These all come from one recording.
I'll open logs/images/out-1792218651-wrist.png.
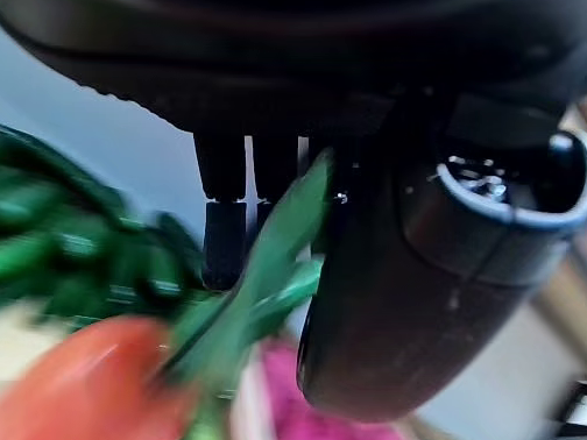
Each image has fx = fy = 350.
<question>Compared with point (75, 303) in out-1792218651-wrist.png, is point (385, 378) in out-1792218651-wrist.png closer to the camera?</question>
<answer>yes</answer>
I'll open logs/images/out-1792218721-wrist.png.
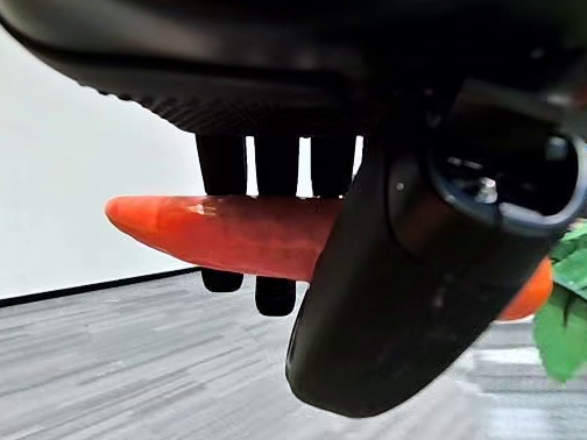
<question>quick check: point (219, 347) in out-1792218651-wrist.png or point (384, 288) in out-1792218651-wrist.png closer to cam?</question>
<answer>point (384, 288) in out-1792218651-wrist.png</answer>
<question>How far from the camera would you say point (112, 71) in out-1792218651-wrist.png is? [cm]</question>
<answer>5.6</answer>
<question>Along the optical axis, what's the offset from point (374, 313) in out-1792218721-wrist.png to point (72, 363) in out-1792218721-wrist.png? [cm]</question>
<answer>115.3</answer>
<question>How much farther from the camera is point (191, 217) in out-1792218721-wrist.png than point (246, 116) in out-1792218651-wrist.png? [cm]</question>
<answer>5.3</answer>
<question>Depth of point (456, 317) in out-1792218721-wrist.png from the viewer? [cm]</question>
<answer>6.5</answer>
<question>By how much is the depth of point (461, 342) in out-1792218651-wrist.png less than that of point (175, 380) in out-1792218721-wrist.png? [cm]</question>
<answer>111.7</answer>
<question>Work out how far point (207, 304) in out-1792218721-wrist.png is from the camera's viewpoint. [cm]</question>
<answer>171.4</answer>
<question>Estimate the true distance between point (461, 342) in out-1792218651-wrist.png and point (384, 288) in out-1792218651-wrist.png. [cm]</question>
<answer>1.8</answer>
